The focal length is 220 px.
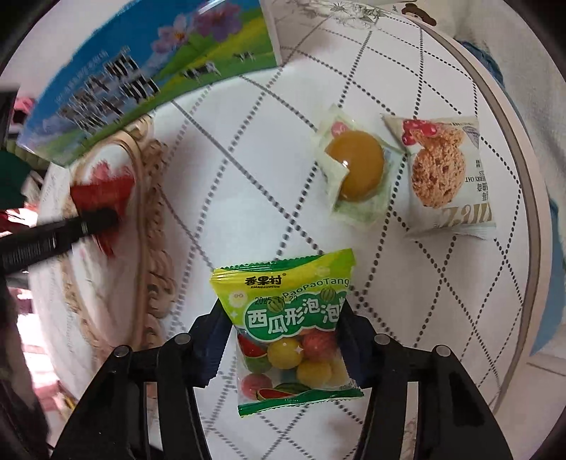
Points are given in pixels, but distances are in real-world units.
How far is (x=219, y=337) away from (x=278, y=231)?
8.4cm

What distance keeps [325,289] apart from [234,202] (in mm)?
98

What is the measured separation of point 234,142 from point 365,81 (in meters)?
0.133

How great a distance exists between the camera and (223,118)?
0.563ft

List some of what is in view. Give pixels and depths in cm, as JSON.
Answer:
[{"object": "green candy bag", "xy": [290, 333], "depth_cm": 9.9}]

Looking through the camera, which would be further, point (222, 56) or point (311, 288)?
point (222, 56)

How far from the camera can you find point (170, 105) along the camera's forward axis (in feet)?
0.618

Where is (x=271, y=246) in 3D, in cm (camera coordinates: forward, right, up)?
(15.3, -0.7, -0.5)

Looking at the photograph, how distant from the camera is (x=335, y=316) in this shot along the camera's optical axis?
0.101 meters

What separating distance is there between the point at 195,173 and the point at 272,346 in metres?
0.147

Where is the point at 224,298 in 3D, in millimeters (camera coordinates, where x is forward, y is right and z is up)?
(96, -26, -27)

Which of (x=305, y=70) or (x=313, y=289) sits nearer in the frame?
(x=313, y=289)

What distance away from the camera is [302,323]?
9.9 cm

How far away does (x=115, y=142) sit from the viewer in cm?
16.1

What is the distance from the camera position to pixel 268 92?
16.8cm

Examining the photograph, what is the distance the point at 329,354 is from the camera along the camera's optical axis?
0.098 meters

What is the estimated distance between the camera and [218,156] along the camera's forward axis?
168mm
